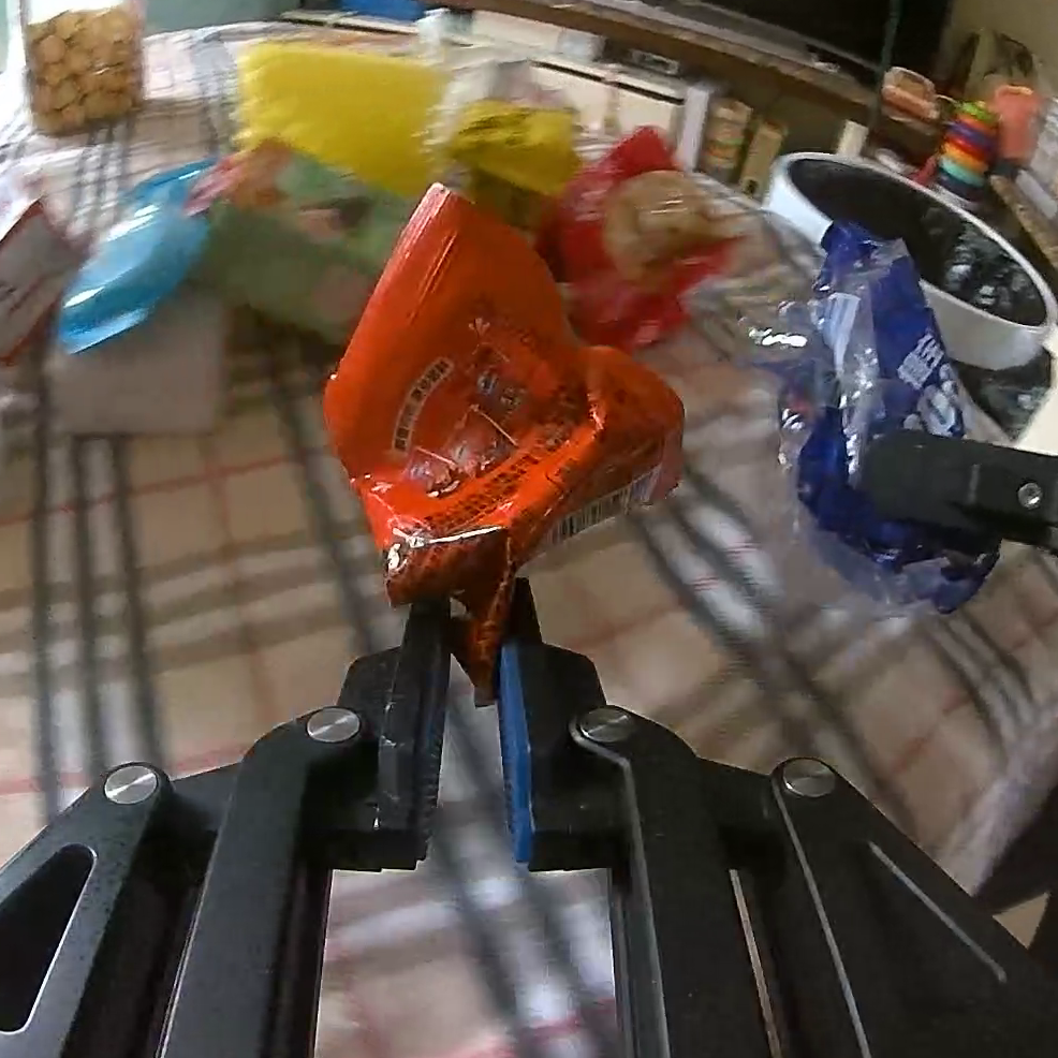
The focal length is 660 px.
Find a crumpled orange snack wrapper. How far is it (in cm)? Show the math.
Pixel: (496, 414)
Opposite edges: (355, 330), (580, 529)
Size in the image = sqrt((580 - 355)**2 + (529 - 330)**2) = 300 px
Real size ~ 5.2 cm
Depth = focal length * real size / size in the image = 660 * 5.2 / 300 = 11.4 cm
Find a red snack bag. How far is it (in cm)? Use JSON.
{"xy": [635, 243], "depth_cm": 21.5}
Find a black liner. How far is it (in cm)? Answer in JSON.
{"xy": [981, 295], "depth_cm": 35.3}
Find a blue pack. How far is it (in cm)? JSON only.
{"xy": [131, 275], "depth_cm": 15.1}
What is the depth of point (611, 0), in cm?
130.6
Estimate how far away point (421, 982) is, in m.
0.090
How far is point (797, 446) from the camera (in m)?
0.138
